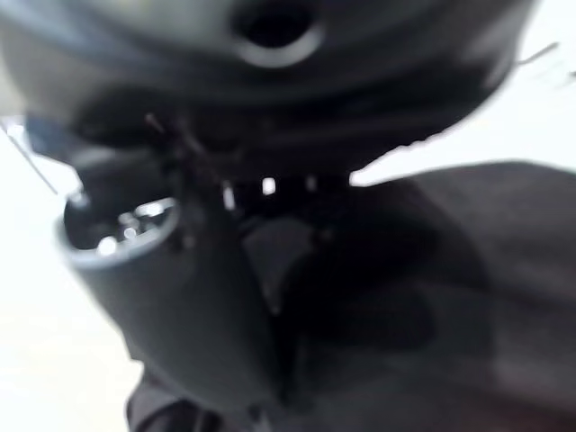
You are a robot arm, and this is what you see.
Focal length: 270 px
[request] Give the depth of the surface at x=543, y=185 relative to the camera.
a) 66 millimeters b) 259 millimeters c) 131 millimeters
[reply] c
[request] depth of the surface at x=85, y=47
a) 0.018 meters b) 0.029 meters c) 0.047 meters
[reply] c
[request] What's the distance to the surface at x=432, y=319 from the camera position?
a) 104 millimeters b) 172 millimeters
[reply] a
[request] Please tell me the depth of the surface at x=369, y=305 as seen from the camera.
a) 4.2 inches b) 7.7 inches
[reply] a
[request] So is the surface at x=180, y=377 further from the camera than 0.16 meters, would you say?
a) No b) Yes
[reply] a
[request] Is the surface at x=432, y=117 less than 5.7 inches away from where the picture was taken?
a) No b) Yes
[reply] b
